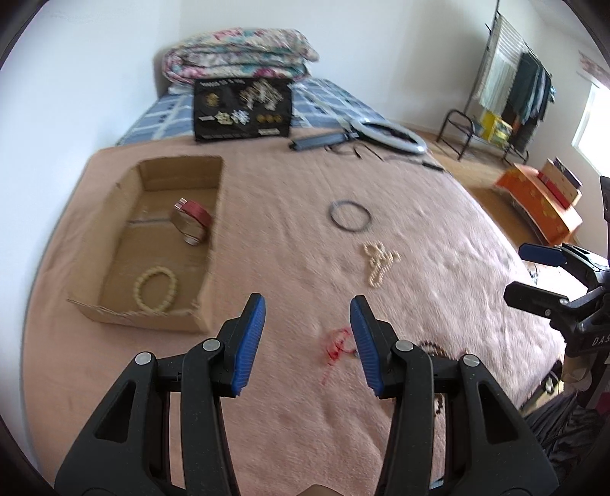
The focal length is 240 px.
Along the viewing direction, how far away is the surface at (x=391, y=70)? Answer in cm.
Approximately 141.1 centimeters
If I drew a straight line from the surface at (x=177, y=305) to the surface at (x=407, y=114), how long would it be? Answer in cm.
Approximately 222.1 centimeters
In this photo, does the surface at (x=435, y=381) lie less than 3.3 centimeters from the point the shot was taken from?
No
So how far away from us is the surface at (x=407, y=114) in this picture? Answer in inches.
Approximately 69.3 inches
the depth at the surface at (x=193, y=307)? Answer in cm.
Approximately 17.4 centimeters
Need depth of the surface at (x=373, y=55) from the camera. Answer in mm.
Approximately 1299 millimeters
